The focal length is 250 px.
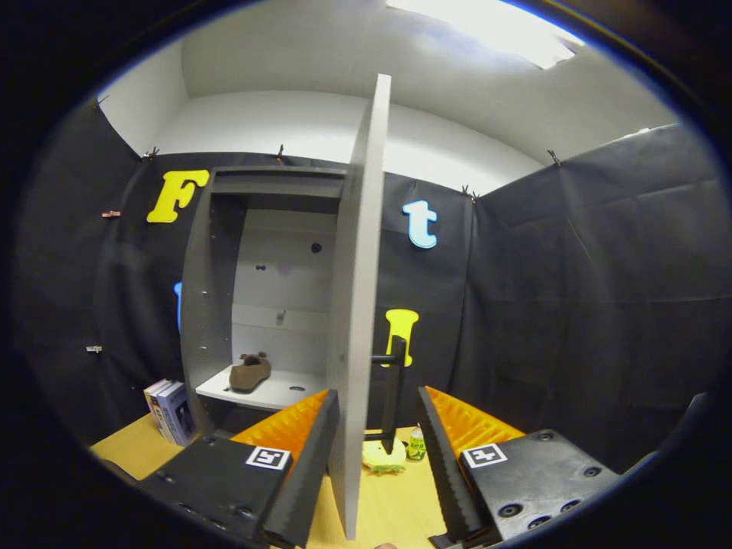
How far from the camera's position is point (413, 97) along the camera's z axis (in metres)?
1.243

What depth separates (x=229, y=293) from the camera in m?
0.722

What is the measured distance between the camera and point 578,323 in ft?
1.870

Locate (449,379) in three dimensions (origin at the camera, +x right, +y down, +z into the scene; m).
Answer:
(0.389, 0.564, 1.033)

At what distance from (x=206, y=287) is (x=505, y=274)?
1092mm

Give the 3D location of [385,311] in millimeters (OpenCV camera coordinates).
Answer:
(79, 174, 1015)

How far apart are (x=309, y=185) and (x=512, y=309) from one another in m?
0.896

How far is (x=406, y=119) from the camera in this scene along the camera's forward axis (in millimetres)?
1288

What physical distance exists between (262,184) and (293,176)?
76 mm

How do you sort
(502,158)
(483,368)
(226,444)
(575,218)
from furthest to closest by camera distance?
(502,158)
(483,368)
(575,218)
(226,444)

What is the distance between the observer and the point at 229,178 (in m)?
0.500

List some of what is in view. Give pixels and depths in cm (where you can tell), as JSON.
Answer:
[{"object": "wooden table", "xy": [389, 503]}, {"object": "small green can", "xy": [416, 446], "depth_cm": 54.7}, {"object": "grey shoe cabinet", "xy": [213, 305], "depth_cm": 60.9}, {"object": "brown shoe", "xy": [249, 371], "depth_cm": 54.3}, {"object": "dark bar handle", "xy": [396, 396]}]

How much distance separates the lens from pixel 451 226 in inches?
44.95

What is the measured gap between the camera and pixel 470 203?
118.9 centimetres

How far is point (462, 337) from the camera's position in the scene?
1.069m

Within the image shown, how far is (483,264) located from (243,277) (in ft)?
3.373

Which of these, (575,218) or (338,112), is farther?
(338,112)

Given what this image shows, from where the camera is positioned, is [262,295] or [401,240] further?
[401,240]
